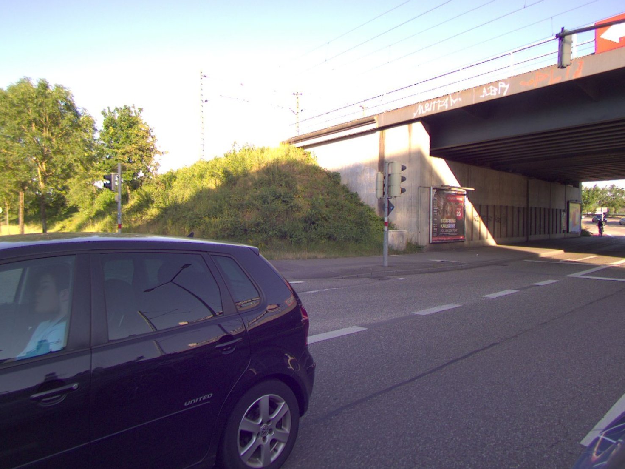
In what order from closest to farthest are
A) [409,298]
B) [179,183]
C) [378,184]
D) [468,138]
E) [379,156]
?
[409,298] → [378,184] → [468,138] → [379,156] → [179,183]

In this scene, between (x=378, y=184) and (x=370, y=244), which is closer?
(x=378, y=184)

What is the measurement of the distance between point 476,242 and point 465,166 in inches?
172

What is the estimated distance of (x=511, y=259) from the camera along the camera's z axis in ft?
62.3

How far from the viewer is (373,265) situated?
14286 mm

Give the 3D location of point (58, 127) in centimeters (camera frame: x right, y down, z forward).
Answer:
(-1326, -537, 2078)

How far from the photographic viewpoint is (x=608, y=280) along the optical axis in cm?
1227

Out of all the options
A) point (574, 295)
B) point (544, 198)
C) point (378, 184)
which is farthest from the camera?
point (544, 198)

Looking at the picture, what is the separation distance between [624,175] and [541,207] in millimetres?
10926

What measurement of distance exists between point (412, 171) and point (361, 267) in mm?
8980

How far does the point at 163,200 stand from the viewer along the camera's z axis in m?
27.6

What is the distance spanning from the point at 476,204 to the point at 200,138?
24916 mm

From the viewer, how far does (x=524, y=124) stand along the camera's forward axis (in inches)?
747

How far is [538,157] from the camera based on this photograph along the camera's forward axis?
27859 millimetres

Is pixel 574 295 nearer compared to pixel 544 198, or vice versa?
pixel 574 295

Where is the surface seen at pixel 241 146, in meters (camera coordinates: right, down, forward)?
(-5.23, -6.28, 30.74)

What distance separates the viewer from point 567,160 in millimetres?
28461

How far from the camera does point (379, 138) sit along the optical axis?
897 inches

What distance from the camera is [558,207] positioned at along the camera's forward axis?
36.5 m

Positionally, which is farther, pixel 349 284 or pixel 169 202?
pixel 169 202

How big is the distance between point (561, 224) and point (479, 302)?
33.6 m

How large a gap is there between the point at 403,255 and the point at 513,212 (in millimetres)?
15262

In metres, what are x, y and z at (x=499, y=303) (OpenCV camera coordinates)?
(3.61, 1.29, 8.62)
